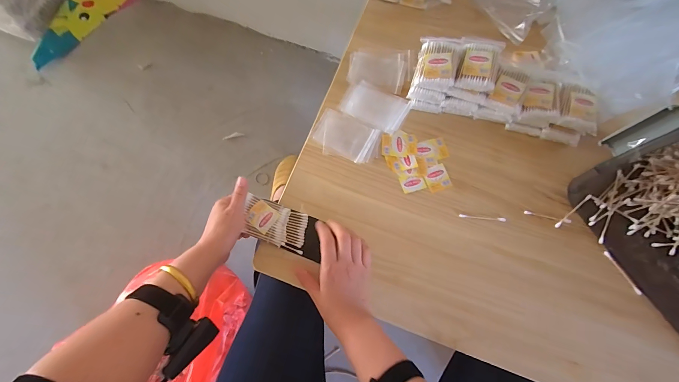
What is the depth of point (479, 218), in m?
0.463
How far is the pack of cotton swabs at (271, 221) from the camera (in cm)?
45.5
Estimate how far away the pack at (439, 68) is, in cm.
45.6
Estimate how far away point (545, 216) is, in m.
0.455
